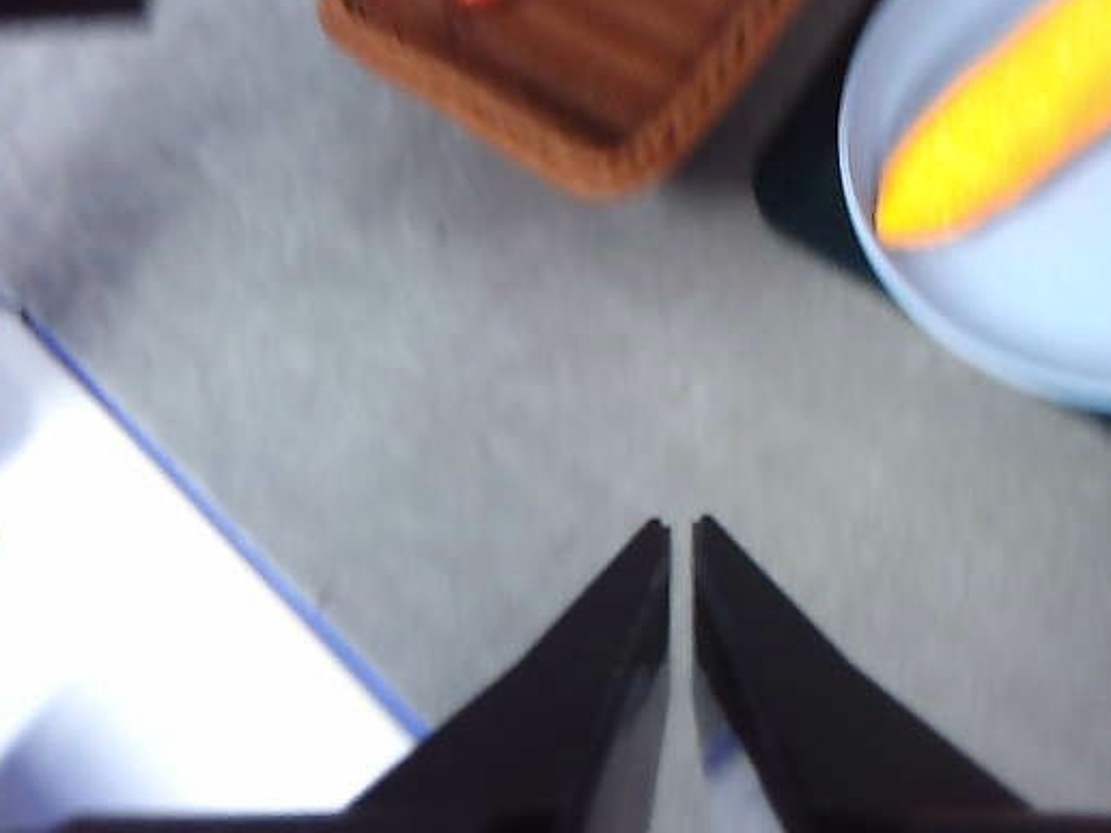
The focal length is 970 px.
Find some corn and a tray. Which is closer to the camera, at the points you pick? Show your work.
Corn: pixel (1077, 67), depth ≈ 31.8 cm
Tray: pixel (599, 74), depth ≈ 42.6 cm
Depths: 31.8 < 42.6
Answer: corn
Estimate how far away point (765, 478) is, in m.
0.353
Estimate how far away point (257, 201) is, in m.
0.472
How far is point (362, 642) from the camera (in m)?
0.379
